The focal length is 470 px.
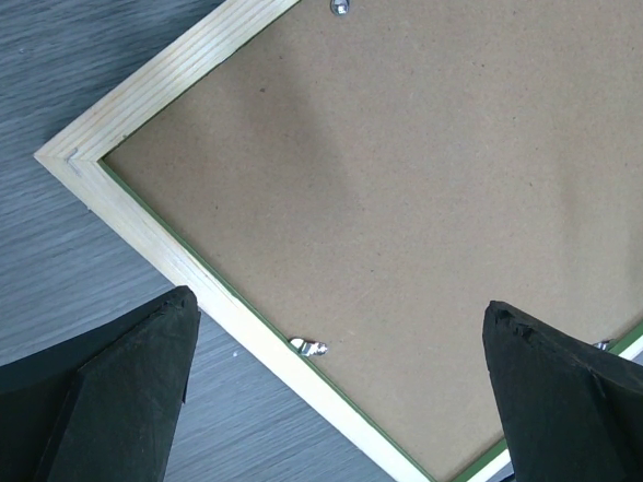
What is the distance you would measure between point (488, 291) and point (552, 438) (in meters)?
0.20

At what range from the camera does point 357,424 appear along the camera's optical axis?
28.7cm

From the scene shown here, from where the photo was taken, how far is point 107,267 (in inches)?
8.60

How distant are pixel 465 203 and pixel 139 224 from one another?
0.17 metres

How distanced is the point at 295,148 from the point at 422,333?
0.453 ft

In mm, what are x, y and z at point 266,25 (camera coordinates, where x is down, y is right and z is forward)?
(-88, -22, 196)

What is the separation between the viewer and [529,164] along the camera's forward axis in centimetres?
25.7

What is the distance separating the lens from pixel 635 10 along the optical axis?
0.778 ft

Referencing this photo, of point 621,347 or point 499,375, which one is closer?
point 499,375

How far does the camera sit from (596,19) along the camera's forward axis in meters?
0.23

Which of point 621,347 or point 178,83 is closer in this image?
point 178,83

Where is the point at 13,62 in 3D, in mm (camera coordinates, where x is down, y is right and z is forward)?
(-66, -113, 181)

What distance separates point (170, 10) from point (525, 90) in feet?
0.57

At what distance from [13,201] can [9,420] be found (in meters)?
0.16

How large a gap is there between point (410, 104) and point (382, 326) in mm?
124

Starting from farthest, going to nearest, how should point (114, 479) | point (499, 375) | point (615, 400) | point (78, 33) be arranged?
1. point (78, 33)
2. point (499, 375)
3. point (114, 479)
4. point (615, 400)

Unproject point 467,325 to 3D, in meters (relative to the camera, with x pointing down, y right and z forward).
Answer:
(0.053, 0.092, 0.289)

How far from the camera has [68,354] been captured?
3.76 inches

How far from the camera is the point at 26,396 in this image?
0.236 ft

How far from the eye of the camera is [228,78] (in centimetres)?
20.2

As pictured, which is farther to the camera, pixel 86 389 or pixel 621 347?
pixel 621 347

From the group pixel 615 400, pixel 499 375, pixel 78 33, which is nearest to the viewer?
pixel 615 400

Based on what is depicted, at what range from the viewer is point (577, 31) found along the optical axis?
0.770 feet
